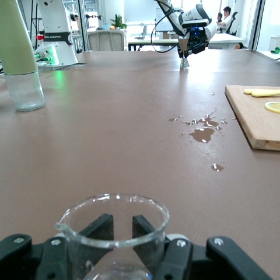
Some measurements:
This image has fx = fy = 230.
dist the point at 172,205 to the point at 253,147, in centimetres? Approximately 17.5 cm
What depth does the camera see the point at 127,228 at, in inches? Approximately 5.8 in
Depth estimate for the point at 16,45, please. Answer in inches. Approximately 18.0 in
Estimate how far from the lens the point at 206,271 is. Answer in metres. Approximately 0.095 m
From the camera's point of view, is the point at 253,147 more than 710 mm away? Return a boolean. False
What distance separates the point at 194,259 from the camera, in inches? Approximately 4.0 in
